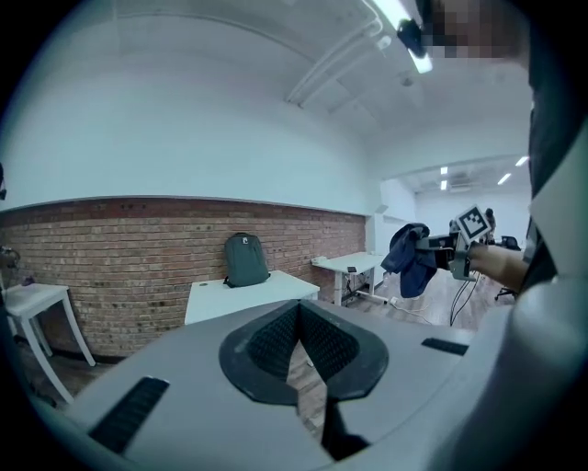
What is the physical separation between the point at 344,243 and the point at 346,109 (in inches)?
85.07

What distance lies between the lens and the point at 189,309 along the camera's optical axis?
0.560 meters

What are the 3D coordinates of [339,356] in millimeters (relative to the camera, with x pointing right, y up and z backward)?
(25, -71, -63)

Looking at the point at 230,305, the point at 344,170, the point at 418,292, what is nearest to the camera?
the point at 418,292

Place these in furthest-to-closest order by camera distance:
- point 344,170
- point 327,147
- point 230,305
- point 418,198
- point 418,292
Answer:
point 418,198, point 344,170, point 327,147, point 230,305, point 418,292

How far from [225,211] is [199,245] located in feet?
1.155

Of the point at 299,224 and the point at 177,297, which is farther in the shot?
the point at 299,224

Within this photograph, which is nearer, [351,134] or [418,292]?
[418,292]

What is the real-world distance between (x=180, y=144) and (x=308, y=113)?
1531 mm

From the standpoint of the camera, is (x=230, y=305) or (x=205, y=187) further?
(x=205, y=187)

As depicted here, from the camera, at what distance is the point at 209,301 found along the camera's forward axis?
675 mm

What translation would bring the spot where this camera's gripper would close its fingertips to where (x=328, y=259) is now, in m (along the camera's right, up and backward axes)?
(0.416, -0.284, -1.639)

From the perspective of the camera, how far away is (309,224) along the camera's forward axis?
1.632 meters

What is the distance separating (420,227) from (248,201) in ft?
3.842

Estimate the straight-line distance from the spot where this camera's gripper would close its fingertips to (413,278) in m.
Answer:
0.365

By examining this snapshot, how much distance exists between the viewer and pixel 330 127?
66.87 inches

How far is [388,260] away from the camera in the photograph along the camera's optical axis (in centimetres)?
32.4

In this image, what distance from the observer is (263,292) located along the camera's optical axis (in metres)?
0.854

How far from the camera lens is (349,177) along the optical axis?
188.6 cm

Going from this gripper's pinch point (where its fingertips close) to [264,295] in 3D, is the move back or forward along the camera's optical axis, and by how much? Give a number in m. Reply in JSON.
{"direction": "forward", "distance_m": 0.684}

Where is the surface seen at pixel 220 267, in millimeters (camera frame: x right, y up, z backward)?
(-632, -280, -1060)

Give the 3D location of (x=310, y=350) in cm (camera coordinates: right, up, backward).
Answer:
(1.2, -8.8, -8.7)

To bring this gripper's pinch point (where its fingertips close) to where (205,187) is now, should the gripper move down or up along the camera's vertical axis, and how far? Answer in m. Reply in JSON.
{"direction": "up", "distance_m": 0.392}

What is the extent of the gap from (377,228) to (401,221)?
5.775 ft

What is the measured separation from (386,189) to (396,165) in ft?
1.681

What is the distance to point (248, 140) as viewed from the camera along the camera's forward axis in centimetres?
103.1

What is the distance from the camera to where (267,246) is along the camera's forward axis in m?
1.325
